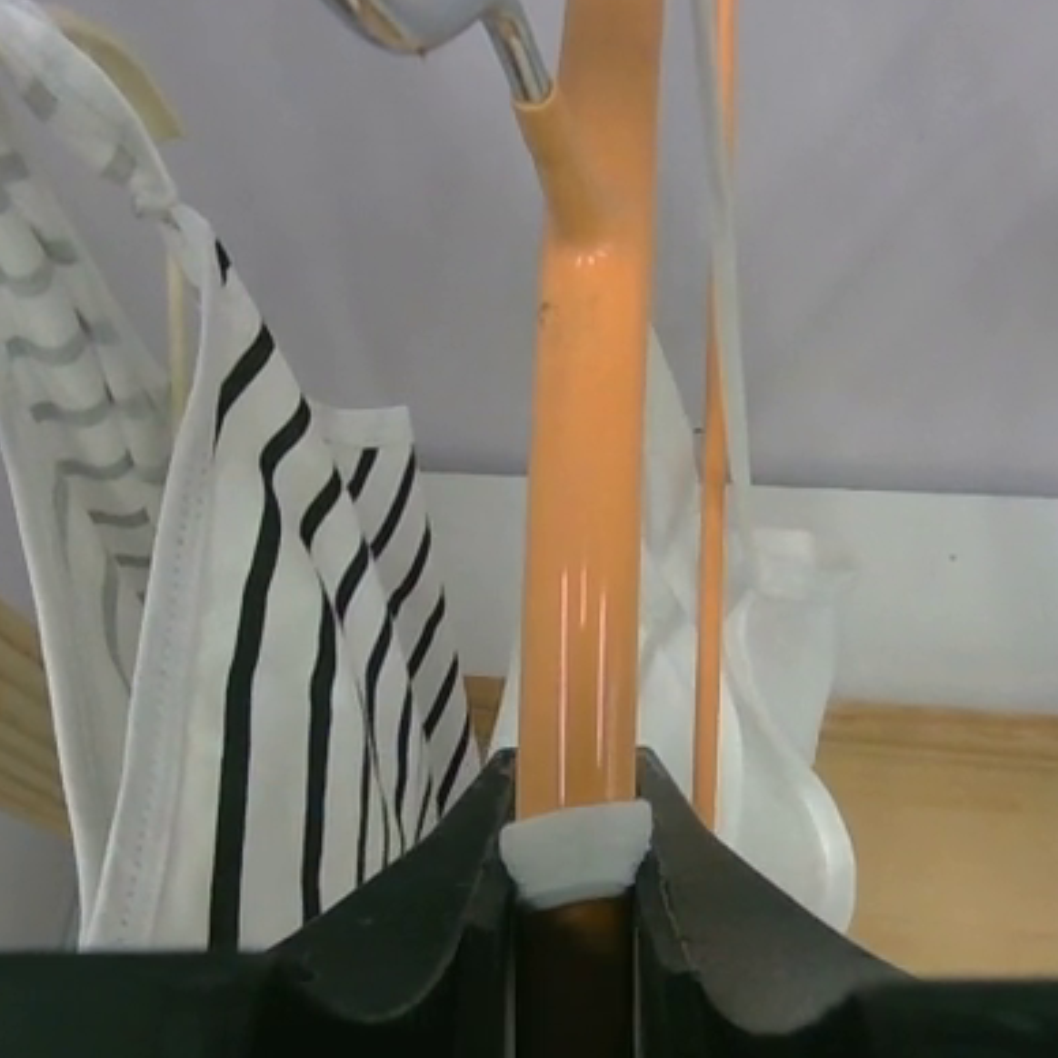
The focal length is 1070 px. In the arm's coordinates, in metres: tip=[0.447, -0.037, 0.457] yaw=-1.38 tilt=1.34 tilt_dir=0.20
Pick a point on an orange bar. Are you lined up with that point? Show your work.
Orange bar: at (598, 674)
Going straight down, the gripper lands at: (574, 771)
Gap right in the image ~ 0.006 m
Gap up in the image ~ -0.007 m (measured parallel to the ground, though from here the point appears above the landing spot)
Image right, in the arm's axes = (cos(yaw), sin(yaw)) = (cos(-1.38), sin(-1.38)) = (0.190, -0.982)
Image up, in the arm's axes = (-sin(yaw), cos(yaw)) = (0.982, 0.190)
Move = gap right * image right + gap up * image up = 0.006 * (0.190, -0.982) + (-0.007) * (0.982, 0.190) = (-0.006, -0.007) m
Goal = tip + move = (0.447, -0.037) + (-0.006, -0.007) = (0.441, -0.044) m
Distance to move = sqrt((-0.006)**2 + (-0.007)**2) = 0.009 m
Lined up (within 0.02 m)? 0.009 < 0.02, so yes
